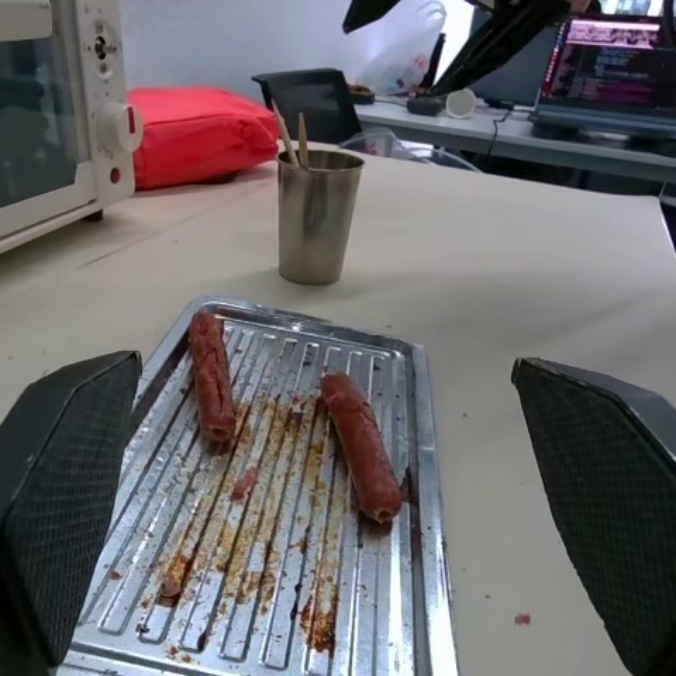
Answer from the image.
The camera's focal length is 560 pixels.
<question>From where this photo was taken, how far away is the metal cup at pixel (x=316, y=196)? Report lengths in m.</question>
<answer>It's roughly 0.390 m from the lens.</answer>
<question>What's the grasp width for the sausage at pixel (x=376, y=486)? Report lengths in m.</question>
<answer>Maybe 0.016 m.</answer>
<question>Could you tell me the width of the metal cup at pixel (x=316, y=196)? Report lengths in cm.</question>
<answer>It measures about 5.3 cm.</answer>
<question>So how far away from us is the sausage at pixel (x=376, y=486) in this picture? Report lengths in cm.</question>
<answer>The sausage at pixel (x=376, y=486) sits about 21.9 cm away.</answer>
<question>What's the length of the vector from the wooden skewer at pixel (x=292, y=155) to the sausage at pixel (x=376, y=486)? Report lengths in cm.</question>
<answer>Approximately 26.2 cm.</answer>
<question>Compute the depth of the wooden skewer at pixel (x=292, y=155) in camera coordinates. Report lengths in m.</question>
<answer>Around 0.396 m.</answer>
